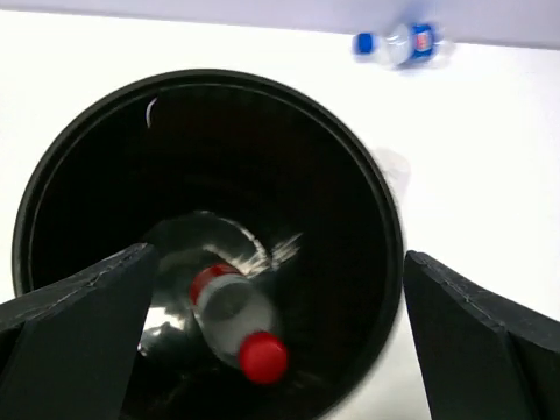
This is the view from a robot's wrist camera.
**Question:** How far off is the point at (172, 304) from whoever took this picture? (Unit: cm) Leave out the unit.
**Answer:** 46.3

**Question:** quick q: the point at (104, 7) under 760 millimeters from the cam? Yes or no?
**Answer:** yes

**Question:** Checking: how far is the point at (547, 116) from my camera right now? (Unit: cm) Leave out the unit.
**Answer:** 75.4

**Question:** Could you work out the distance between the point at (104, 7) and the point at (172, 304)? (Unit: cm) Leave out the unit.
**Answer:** 39.0

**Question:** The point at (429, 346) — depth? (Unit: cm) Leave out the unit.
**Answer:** 11.9

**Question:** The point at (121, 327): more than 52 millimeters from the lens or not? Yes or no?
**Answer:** yes

